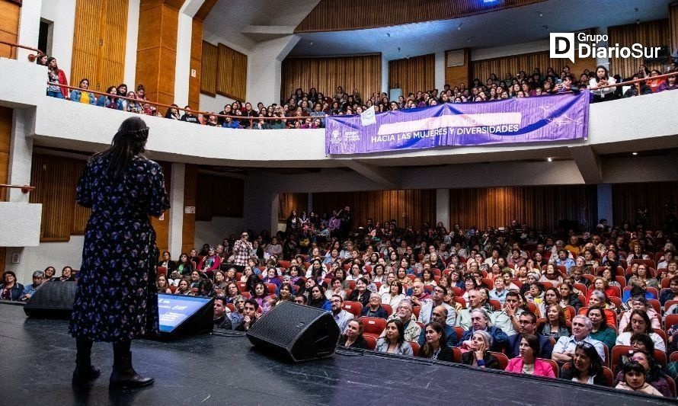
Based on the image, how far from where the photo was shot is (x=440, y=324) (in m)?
3.38

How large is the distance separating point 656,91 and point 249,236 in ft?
26.7

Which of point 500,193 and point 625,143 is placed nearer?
point 625,143

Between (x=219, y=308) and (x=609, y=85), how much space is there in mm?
5588

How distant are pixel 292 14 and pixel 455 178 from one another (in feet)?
18.0

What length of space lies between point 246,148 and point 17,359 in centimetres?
706

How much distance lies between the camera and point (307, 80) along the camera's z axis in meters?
12.6

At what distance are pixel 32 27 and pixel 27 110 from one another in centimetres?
135

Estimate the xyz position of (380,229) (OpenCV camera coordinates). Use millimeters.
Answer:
(855, 549, 9922)

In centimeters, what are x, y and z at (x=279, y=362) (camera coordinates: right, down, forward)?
(-29, 78, 237)

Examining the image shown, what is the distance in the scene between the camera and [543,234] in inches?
373

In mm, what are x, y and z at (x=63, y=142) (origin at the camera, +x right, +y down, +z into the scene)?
(-4280, -935, 7488)

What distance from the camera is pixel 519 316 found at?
3.93 metres

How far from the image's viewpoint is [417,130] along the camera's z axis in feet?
25.2

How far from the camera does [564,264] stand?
21.3ft

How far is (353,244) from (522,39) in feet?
20.8

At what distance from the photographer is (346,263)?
7336 millimetres

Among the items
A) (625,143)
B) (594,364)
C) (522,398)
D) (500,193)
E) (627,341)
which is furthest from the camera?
(500,193)

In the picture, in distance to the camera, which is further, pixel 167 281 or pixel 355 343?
pixel 167 281

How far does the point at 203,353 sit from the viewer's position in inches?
97.3

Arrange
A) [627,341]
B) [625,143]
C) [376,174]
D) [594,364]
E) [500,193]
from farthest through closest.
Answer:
[500,193] > [376,174] > [625,143] > [627,341] > [594,364]

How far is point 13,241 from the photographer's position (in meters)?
6.51

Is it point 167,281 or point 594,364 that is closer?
point 594,364
